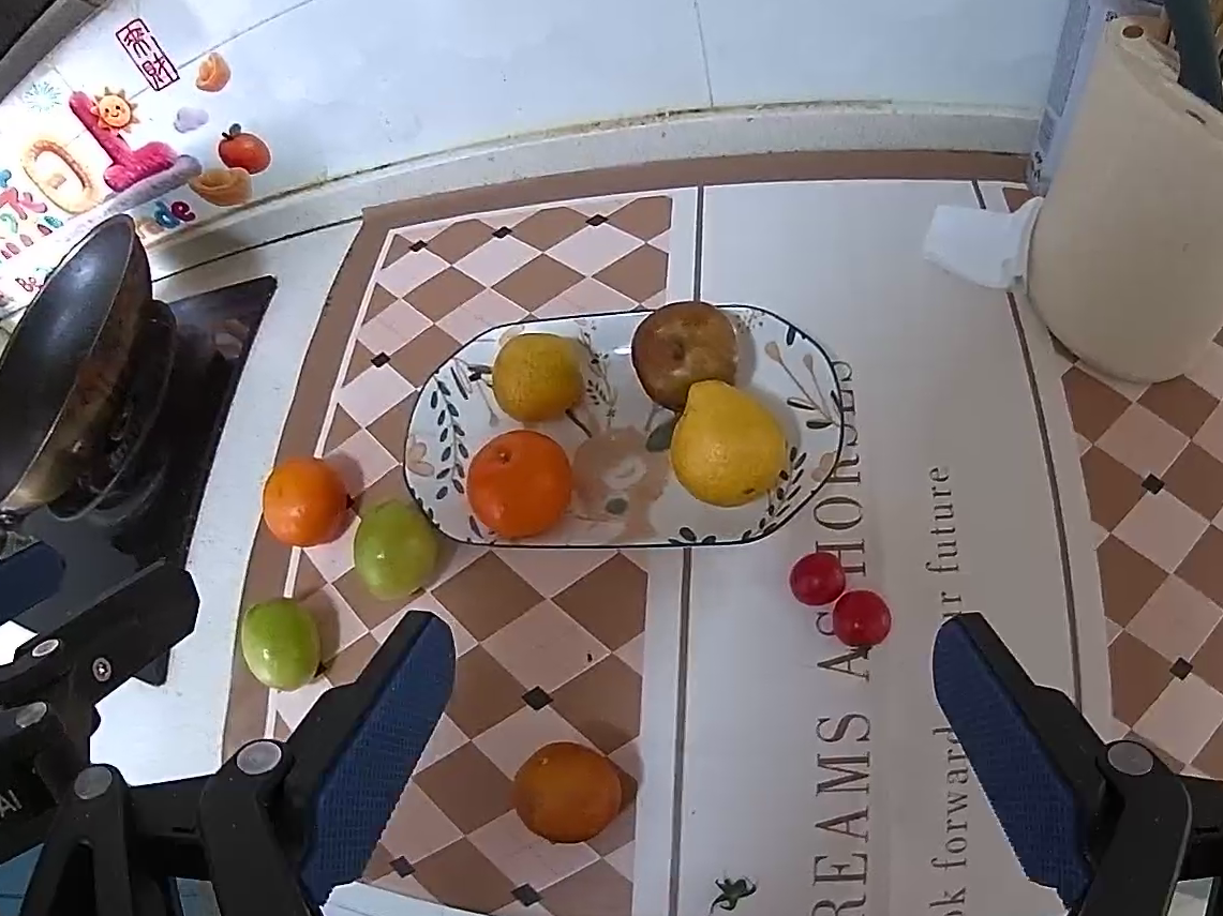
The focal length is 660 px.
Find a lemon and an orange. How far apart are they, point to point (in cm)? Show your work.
Lemon: at (728, 443), depth ≈ 33.7 cm
Orange: at (520, 477), depth ≈ 35.4 cm
Gap in the image plane ≈ 11.4 cm
Depth gap = 35.4 − 33.7 = 1.7 cm
Distance = √(gap in the image plane² + depth gap²) = √(11.4² + 1.7²) = 11.5 cm
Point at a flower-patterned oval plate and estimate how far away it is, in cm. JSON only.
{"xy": [627, 501], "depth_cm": 39.0}
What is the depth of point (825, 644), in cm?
34.6
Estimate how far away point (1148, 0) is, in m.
0.26
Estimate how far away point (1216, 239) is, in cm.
25.9
